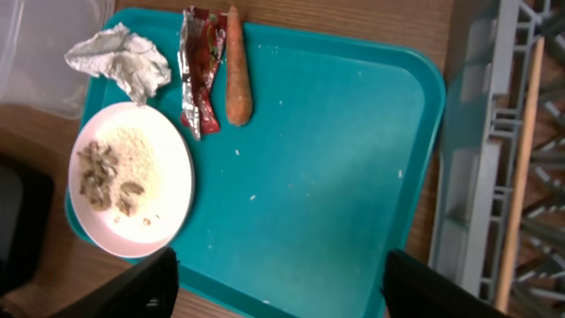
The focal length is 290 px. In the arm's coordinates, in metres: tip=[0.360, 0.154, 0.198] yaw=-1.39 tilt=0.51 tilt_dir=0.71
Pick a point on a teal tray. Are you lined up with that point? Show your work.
Teal tray: pixel (281, 252)
Spot straight below the gripper: (334, 194)
Error right in the image ≈ -0.056 m
Error up in the image ≈ -0.065 m
Image right, in the arm's axes = (cos(yaw), sin(yaw)) = (cos(-1.39), sin(-1.39)) = (0.180, -0.984)
Image up, in the arm's axes = (-sin(yaw), cos(yaw)) = (0.984, 0.180)
Move = error right × image right + error up × image up = -0.056 × (0.180, -0.984) + (-0.065) × (0.984, 0.180) = (-0.074, 0.043) m
Target = tip + move = (0.360, 0.154) + (-0.074, 0.043) = (0.286, 0.197) m
Distance to move = √((-0.074)² + 0.043²) = 0.086 m
Lined up (within 0.02 m)? 0.086 ≥ 0.02, so no
